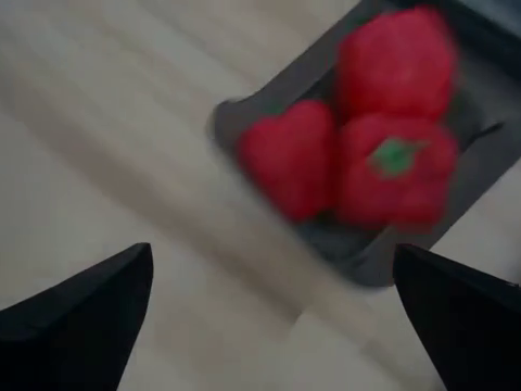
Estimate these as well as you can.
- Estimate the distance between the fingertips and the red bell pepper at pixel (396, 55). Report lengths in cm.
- 16.3 cm.
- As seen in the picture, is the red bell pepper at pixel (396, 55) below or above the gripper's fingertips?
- Above.
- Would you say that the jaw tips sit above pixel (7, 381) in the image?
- Yes.
